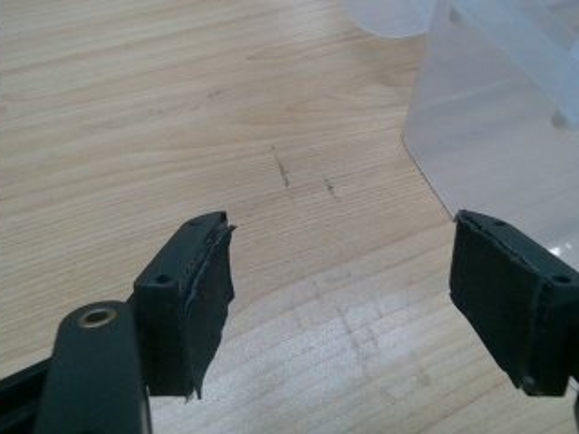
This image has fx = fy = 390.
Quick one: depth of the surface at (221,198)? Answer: around 207 millimeters
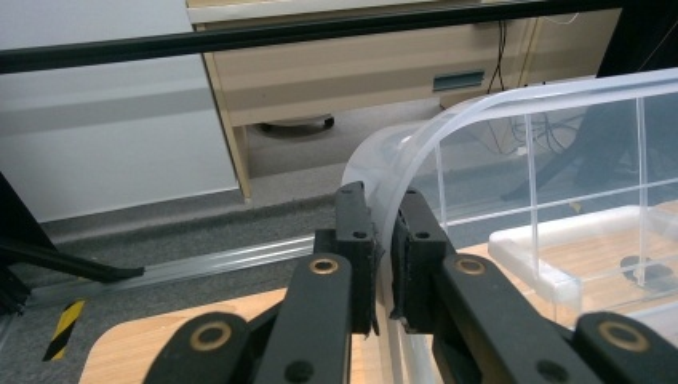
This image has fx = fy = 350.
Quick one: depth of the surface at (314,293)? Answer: around 63 millimeters
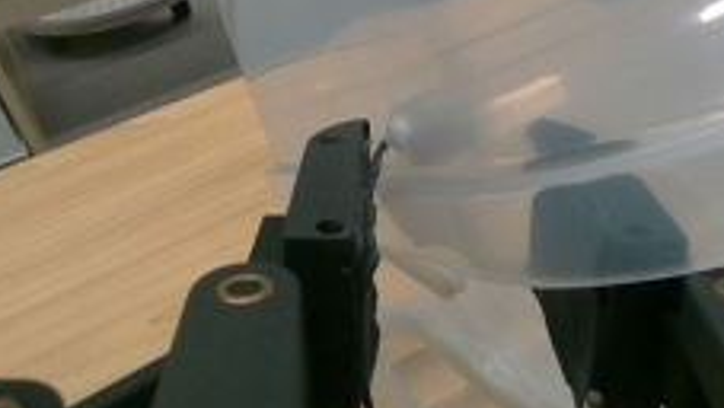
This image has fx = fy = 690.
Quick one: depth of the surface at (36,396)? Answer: around 62 millimeters
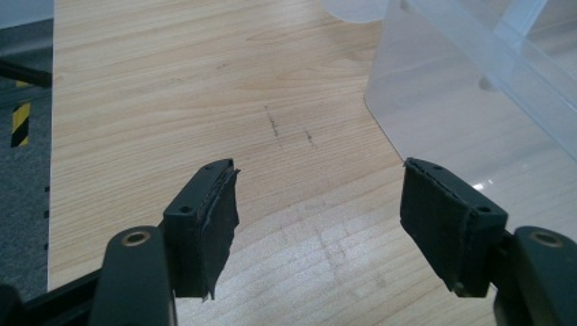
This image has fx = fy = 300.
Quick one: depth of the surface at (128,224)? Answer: around 174 millimeters
